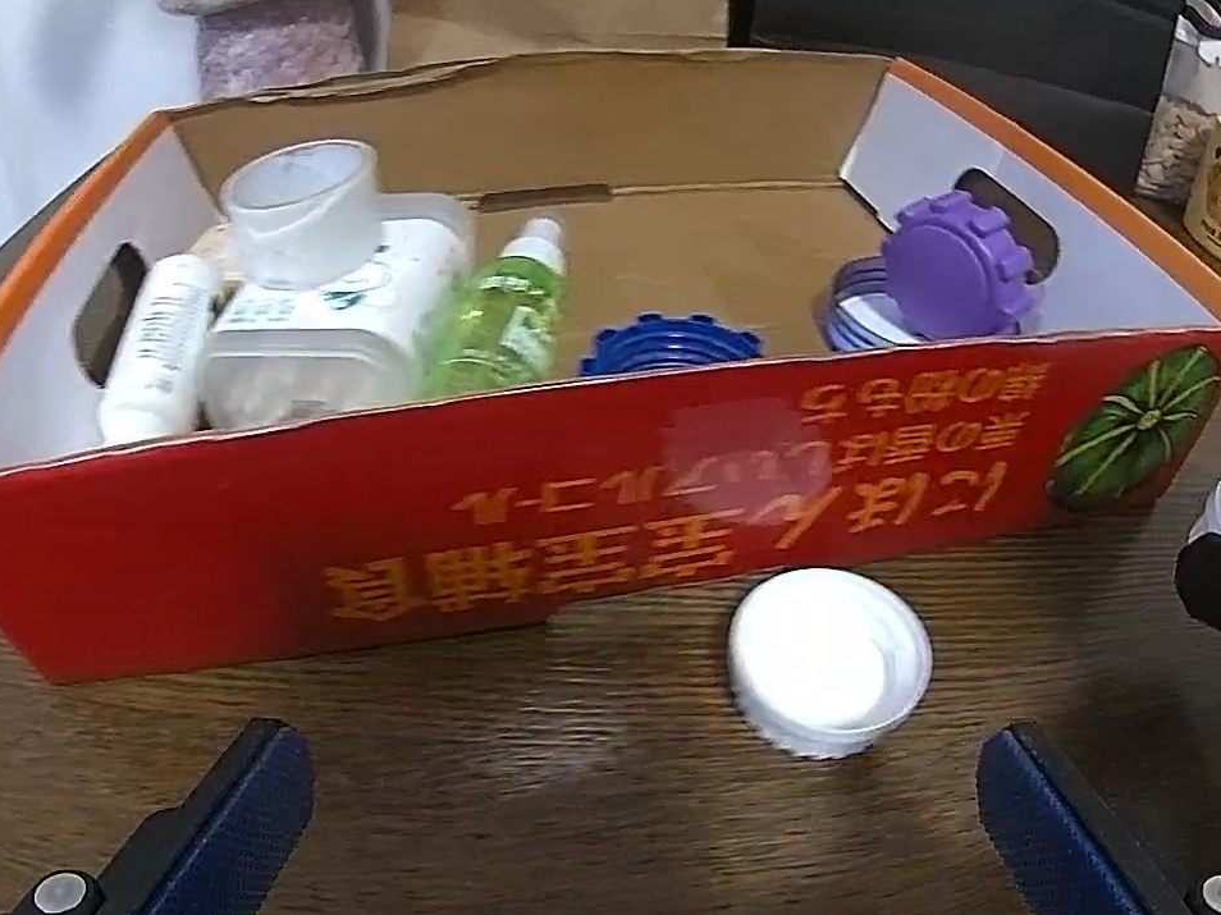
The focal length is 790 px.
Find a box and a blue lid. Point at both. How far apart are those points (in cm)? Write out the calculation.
Box: pixel (708, 182), depth ≈ 33.9 cm
Blue lid: pixel (650, 343), depth ≈ 21.6 cm
Offset in the image plane ≈ 10.4 cm
Depth offset = 33.9 - 21.6 = 12.3 cm
Total distance = √(offset in the image plane² + depth offset²) = √(10.4² + 12.3²) = 16.1 cm
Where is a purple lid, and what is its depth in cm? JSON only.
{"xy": [956, 269], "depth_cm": 22.6}
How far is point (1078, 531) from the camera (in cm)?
20.1
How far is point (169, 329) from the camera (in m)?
0.185
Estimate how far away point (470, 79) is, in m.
0.281
